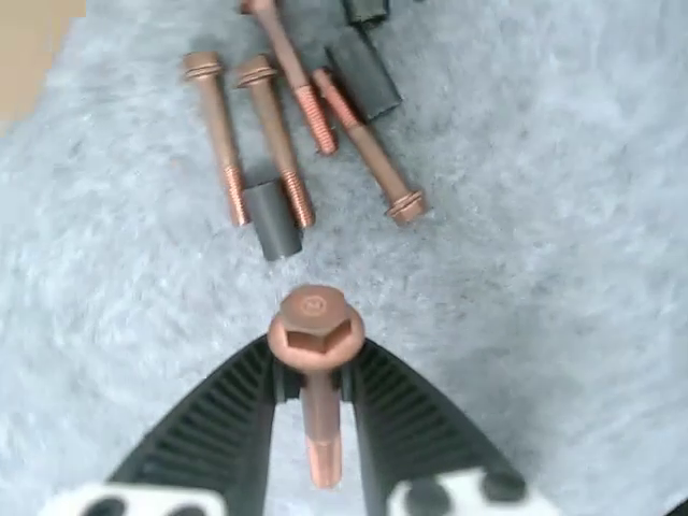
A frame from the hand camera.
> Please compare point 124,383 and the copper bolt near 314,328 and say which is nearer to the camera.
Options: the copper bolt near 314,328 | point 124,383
the copper bolt near 314,328
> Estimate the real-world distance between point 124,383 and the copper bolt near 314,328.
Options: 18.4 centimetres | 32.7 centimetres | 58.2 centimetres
18.4 centimetres
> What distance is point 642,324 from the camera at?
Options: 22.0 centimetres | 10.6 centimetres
22.0 centimetres
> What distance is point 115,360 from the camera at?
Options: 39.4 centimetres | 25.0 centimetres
25.0 centimetres
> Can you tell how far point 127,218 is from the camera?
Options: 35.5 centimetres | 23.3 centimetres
23.3 centimetres
